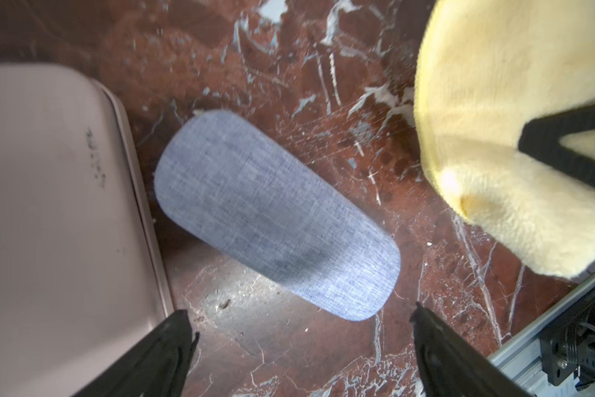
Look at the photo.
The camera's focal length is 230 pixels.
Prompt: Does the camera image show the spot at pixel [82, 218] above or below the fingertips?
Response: above

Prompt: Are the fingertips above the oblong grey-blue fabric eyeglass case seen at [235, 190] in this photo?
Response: no

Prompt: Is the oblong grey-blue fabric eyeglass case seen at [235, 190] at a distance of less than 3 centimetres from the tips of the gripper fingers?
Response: no

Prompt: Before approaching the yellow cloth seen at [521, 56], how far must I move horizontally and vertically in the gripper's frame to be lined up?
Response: right by 4.4 inches / up by 3.6 inches

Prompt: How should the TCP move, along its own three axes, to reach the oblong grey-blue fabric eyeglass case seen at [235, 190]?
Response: left by 1.3 inches / up by 1.5 inches / forward by 1.5 inches

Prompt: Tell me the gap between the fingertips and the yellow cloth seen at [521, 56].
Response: 6.3 inches

